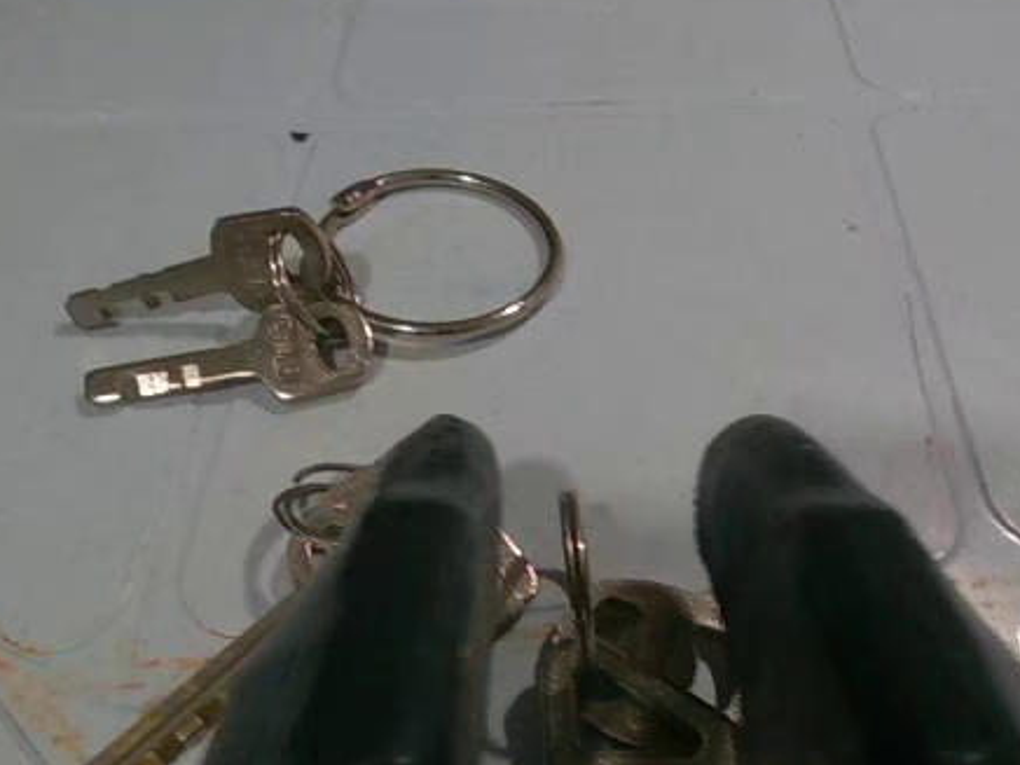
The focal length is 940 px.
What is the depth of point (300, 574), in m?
0.117
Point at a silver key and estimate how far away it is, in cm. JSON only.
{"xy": [244, 267], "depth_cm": 13.8}
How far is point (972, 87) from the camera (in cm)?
19.3
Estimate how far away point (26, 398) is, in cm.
13.4
